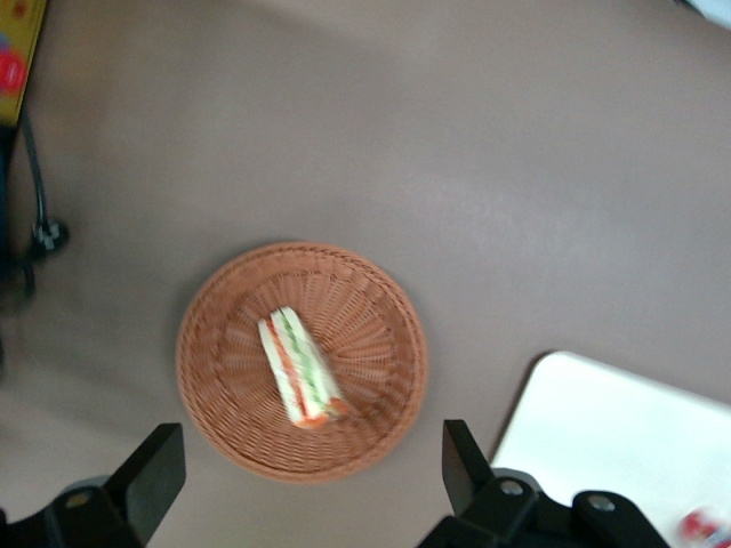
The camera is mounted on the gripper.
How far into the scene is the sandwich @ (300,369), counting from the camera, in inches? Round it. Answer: 19 inches
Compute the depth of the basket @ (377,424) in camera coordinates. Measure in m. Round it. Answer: 0.56 metres
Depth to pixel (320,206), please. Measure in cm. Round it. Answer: 55 centimetres
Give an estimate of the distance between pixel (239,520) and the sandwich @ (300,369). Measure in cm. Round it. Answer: 28 centimetres
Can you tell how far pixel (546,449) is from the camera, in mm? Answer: 602 millimetres
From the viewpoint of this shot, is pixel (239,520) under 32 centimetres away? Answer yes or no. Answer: No
